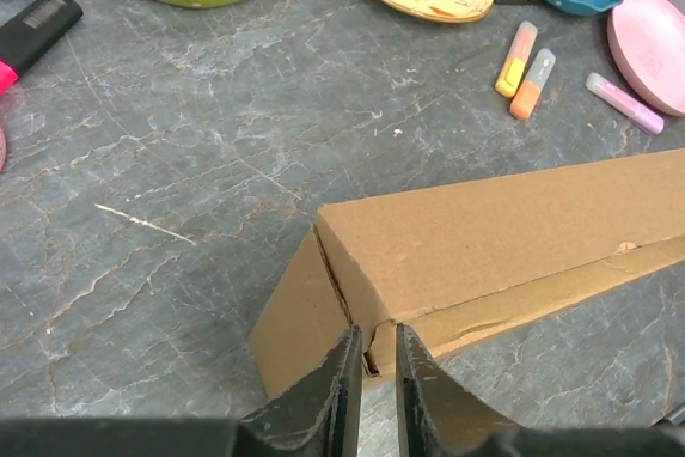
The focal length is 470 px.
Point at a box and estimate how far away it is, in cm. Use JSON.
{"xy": [463, 262], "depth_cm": 17.5}
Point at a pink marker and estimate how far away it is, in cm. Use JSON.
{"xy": [641, 114], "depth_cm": 57.8}
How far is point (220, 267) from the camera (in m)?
0.333
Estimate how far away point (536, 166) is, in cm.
49.5
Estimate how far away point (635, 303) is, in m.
0.499
